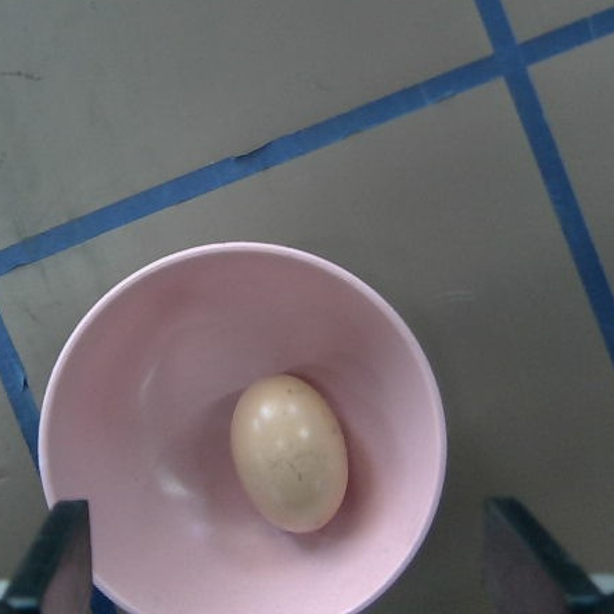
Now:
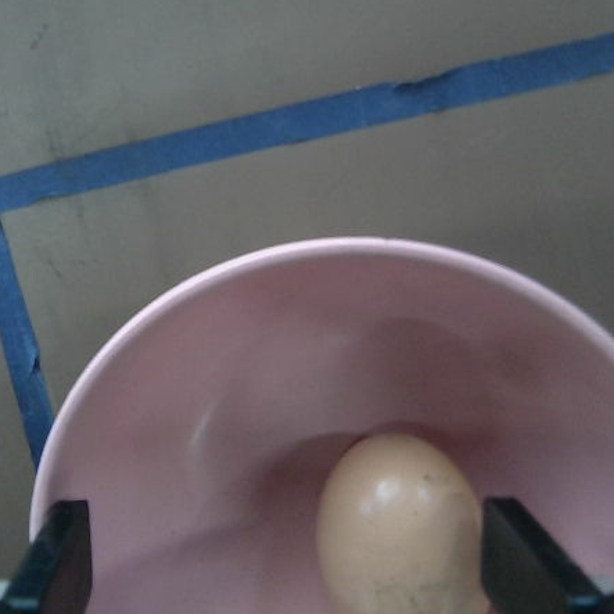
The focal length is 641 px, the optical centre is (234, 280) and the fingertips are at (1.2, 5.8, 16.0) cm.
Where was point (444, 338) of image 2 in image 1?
[290, 309]
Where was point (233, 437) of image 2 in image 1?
[170, 406]
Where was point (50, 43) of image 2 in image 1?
[9, 165]
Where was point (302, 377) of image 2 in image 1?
[207, 354]
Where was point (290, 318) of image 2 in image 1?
[189, 312]
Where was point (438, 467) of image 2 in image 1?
[297, 385]
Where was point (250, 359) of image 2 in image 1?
[170, 348]
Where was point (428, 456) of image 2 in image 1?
[291, 381]
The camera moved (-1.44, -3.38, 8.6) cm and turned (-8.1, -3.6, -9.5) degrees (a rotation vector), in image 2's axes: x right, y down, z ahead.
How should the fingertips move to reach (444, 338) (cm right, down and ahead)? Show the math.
Match in image 1: (290, 309)
Lens distortion: small
Without the rotation = (290, 309) rotated by (8.1, 3.6, 9.5) degrees = (333, 231)
Parallax in x = 333 - 444 = -111 px
Pixels from centre = 333 - 234 = 99 px
Depth = (focal length * move right - pixels from centre * move ahead) / parallax = (641 * (-1.44) - 99 * 8.6) / (-111) = (-923.04 - 851.4) / (-111) = -1774.44 / (-111) = 16.0 cm
Right of the camera = (x - centre x) * depth / focal length = (444 - 234) * 16.0 / 641 = 5.2 cm
Down from the camera = (y - centre y) * depth / focal length = (338 - 280) * 16.0 / 641 = 1.4 cm
From the fingertips = (right, down, depth) - fingertips = (5.2, 1.4, 16.0) - (1.2, 5.8, 16.0) = (4.0, -4.4, 0.0) cm
Between the fingers? no
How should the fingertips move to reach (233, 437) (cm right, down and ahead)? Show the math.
Match in image 1: (170, 406)
Lens distortion: small
Without the rotation = (170, 406) rotated by (8.1, 3.6, 9.5) degrees = (199, 305)
Parallax in y = 305 - 437 = -132 px
Pixels from centre = 305 - 280 = 25 px
Depth = (focal length * move down - pixels from centre * move ahead) / parallax = (641 * (-3.38) - 25 * 8.6) / (-132) = (-2166.58 - 215) / (-132) = -2381.58 / (-132) = 18.0 cm
Right of the camera = (x - centre x) * depth / focal length = (233 - 234) * 18.0 / 641 = 0.0 cm
Down from the camera = (y - centre y) * depth / focal length = (437 - 280) * 18.0 / 641 = 4.4 cm
From the fingertips = (right, down, depth) - fingertips = (0.0, 4.4, 18.0) - (1.2, 5.8, 16.0) = (-1.2, -1.4, 2.0) cm
Between the fingers? no
